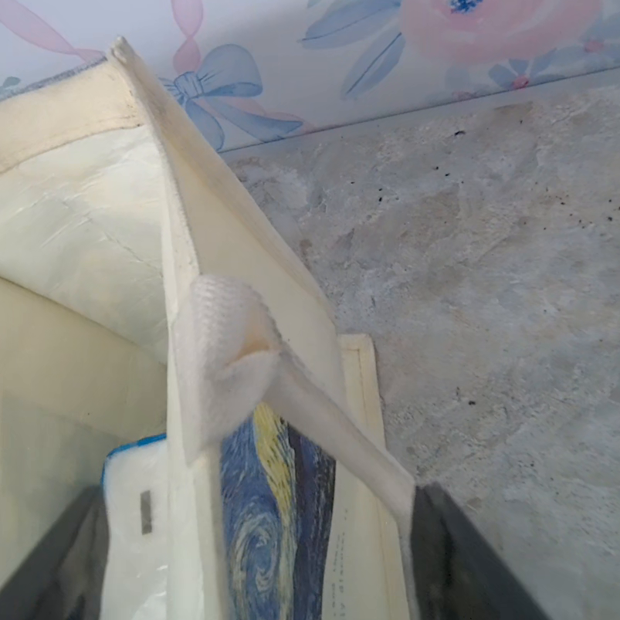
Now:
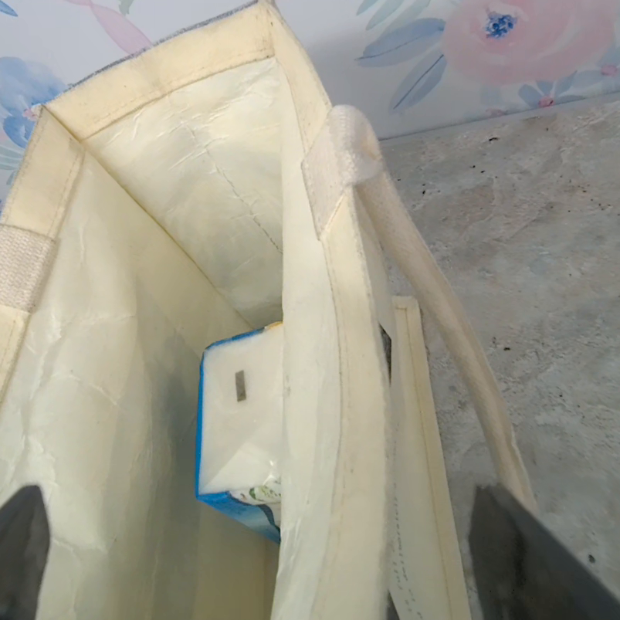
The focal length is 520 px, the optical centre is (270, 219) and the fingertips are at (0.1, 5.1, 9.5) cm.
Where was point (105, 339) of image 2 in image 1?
out of view
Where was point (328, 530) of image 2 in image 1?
out of view
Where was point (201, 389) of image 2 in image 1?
[104, 511]
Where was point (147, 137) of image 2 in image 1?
[0, 215]
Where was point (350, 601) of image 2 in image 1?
out of view
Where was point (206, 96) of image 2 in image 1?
[70, 165]
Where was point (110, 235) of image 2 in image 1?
out of view
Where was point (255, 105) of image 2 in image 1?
[137, 174]
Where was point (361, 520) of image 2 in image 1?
out of view
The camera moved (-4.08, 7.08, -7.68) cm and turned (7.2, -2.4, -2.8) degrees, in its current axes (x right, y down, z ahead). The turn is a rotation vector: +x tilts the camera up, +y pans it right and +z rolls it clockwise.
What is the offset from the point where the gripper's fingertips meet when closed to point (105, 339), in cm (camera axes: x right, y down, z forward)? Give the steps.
Match in image 1: out of view, so can't triangulate
Depth by eye: about 29.5 cm
Right of the camera: about -9.4 cm
Down from the camera: about 6.3 cm
From the fingertips = (right, down, depth) - fingertips = (-9.4, 6.3, 29.5) - (0.1, 5.1, 9.5) = (-9.5, 1.2, 20.0) cm
Would closing now pinch that exact spot? no
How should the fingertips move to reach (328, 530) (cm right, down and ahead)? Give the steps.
Match in image 1: out of view, so can't triangulate
Depth by eye: about 13.8 cm
Right of the camera: about 1.5 cm
Down from the camera: about 7.7 cm
From the fingertips = (right, down, depth) - fingertips = (1.5, 7.7, 13.8) - (0.1, 5.1, 9.5) = (1.4, 2.6, 4.3) cm
Would closing now pinch that exact spot? no
